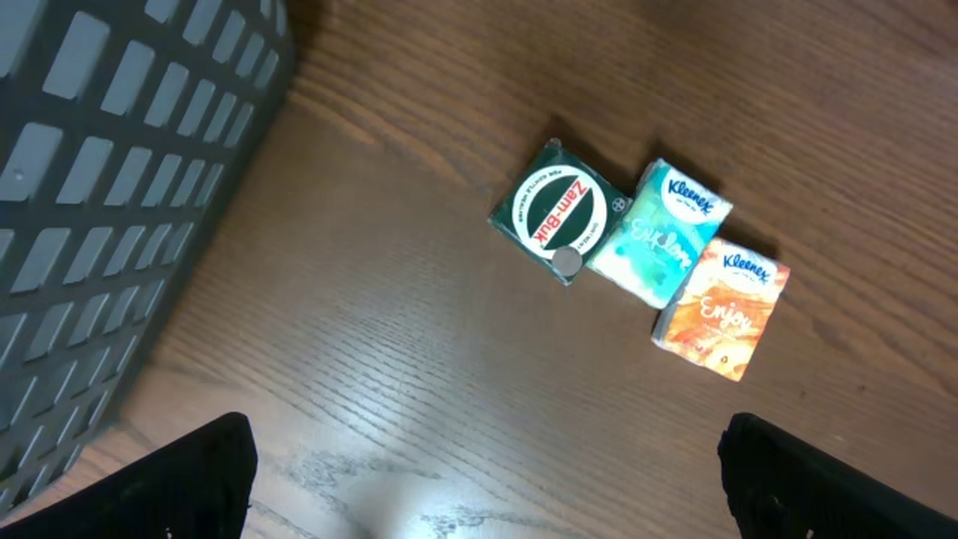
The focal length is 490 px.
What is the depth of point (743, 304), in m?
0.283
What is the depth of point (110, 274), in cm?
21.9
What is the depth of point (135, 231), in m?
0.219
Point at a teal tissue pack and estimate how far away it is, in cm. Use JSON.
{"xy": [647, 256], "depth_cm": 28.0}
